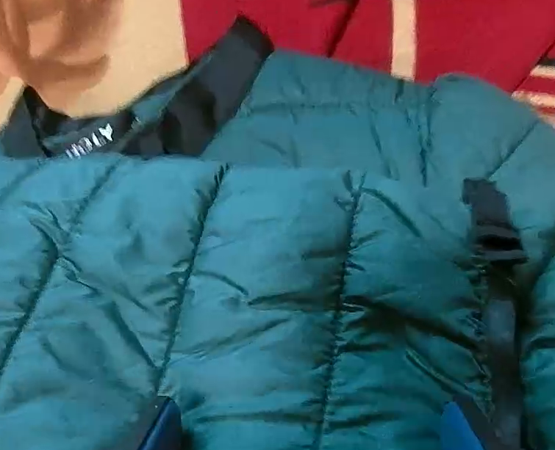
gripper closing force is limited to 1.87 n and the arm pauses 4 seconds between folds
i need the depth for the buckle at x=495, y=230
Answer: 13.3 centimetres
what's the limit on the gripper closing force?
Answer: 1.87 n
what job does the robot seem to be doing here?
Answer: it looks like it's folding or handling a padded, quilted item.
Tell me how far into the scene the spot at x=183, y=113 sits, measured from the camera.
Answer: 21.0 centimetres
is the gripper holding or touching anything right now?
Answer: its blue tips are at or very near the quilted fabric, but it's not clear that they're gripping it.
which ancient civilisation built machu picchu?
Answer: the inca
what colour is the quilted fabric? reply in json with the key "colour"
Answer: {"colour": "teal"}
